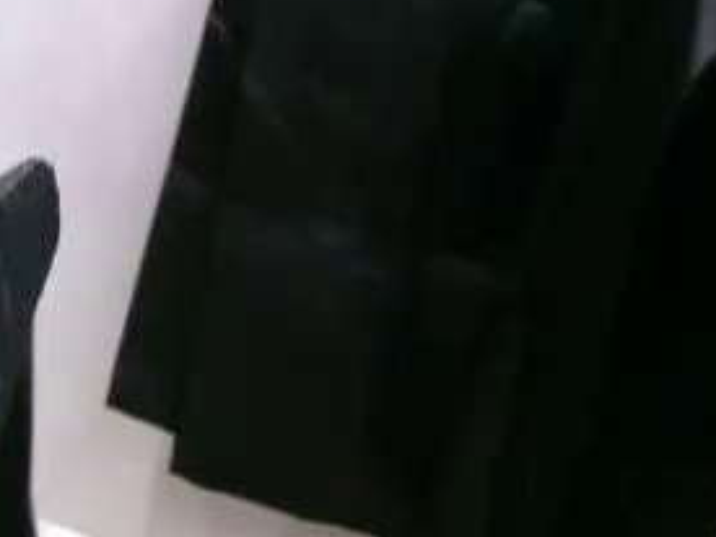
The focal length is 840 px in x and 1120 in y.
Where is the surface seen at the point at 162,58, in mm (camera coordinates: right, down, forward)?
(-117, -94, 491)

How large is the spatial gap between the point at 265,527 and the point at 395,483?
0.344ft

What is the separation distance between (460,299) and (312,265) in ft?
0.247

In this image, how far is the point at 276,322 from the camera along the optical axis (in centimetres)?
43.6

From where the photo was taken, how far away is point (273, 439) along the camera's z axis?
454 millimetres

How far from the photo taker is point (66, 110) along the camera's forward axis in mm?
520

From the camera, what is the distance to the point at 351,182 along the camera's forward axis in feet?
1.352

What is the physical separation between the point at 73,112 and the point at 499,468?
0.303m

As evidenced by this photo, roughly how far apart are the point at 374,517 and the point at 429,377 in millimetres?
71

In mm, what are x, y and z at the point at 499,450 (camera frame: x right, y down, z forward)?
(71, 68, 439)

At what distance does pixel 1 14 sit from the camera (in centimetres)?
52.5

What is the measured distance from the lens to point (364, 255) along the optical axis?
422 millimetres

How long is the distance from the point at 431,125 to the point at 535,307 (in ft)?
0.279

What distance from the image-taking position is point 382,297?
0.428 meters

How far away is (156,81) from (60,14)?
75 millimetres

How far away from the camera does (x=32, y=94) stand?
52.7 centimetres

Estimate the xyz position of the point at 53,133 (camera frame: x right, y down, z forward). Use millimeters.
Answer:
(-195, -65, 526)

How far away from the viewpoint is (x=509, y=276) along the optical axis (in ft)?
1.390
